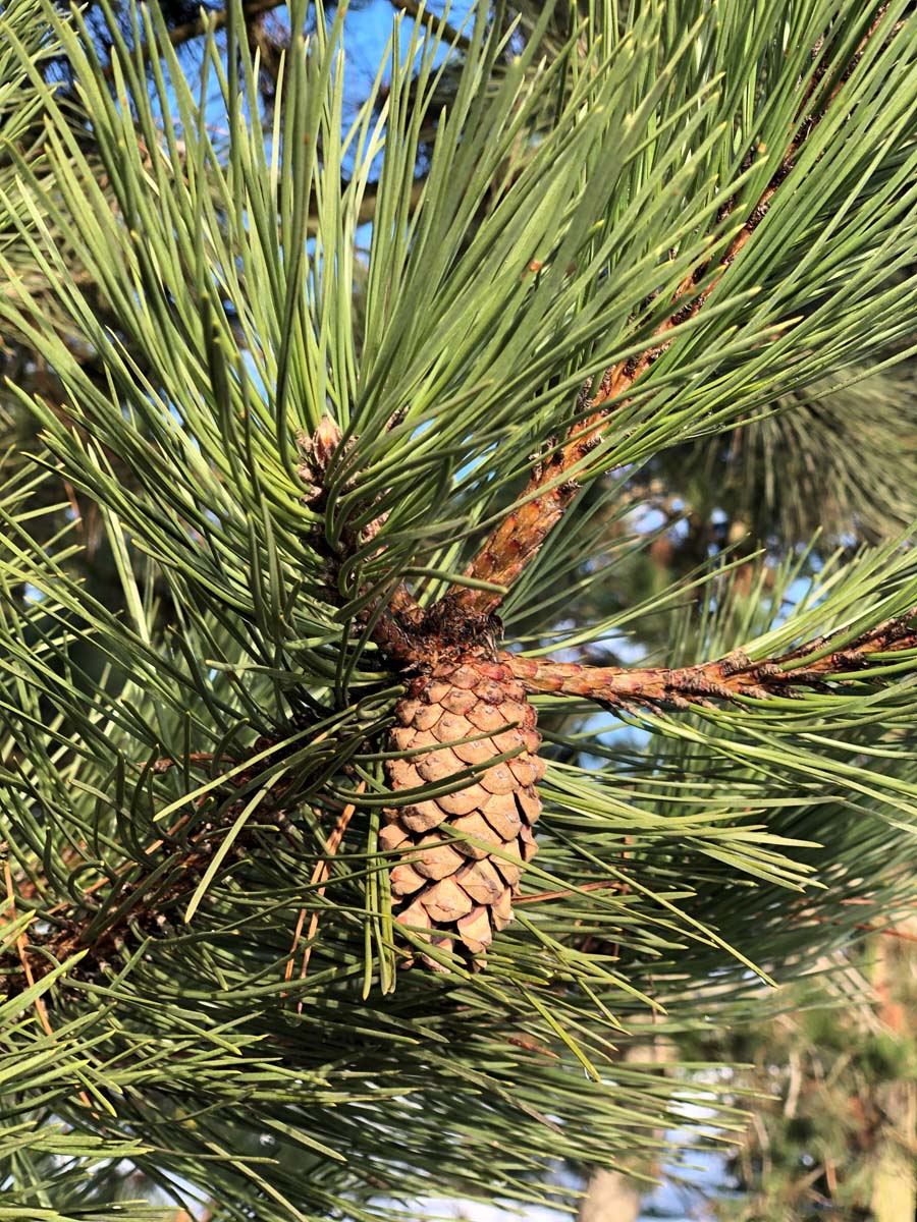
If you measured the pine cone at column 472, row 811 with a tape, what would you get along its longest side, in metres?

0.068 m.

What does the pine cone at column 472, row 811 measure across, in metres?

0.032 m.

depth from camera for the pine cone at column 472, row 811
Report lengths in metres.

0.391 m.

